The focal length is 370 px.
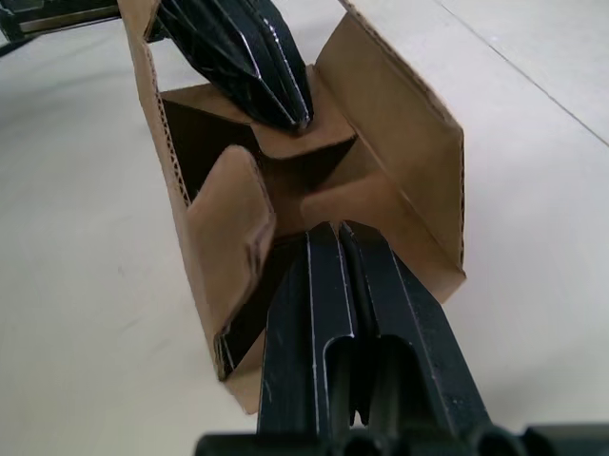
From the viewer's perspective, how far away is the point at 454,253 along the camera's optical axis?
107 millimetres

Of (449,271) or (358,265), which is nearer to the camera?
(358,265)

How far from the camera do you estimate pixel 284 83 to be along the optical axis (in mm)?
114

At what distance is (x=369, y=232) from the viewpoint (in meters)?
0.083

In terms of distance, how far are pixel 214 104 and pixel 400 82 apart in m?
0.063

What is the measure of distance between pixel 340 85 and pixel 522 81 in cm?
18.7

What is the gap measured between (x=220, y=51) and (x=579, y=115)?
233 millimetres

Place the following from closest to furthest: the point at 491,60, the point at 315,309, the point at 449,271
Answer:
the point at 315,309
the point at 449,271
the point at 491,60

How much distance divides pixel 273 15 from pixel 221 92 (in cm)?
3.1

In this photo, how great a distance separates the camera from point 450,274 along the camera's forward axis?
0.352 feet

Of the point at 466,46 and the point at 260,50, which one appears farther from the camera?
the point at 466,46

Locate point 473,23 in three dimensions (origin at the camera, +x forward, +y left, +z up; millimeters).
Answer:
(282, -130, 157)

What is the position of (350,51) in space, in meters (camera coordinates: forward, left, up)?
(0.120, -0.015, 0.057)

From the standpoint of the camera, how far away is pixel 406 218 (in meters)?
0.113

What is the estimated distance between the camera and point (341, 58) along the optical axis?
125 mm

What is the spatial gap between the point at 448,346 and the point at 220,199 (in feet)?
0.168

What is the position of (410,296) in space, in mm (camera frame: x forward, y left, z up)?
(66, -19, -12)

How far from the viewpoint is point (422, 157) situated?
102mm

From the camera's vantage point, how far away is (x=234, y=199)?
0.243 ft

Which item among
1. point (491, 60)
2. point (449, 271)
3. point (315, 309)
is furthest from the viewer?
point (491, 60)

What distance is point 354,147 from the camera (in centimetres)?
12.8

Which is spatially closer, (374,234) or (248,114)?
(374,234)

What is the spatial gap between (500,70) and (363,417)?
266 mm
